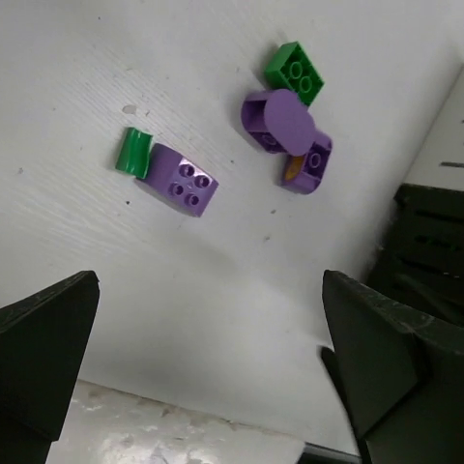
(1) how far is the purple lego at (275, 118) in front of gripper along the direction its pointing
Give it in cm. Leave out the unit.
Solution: 18.0
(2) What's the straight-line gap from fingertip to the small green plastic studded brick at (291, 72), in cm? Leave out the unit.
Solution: 22.8
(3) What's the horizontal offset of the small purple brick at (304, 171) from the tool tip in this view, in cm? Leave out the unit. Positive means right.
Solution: 8.2
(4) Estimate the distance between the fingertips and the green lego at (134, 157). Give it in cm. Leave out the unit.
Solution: 14.3
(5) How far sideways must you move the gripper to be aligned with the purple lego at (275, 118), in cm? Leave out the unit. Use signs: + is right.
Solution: 4.9
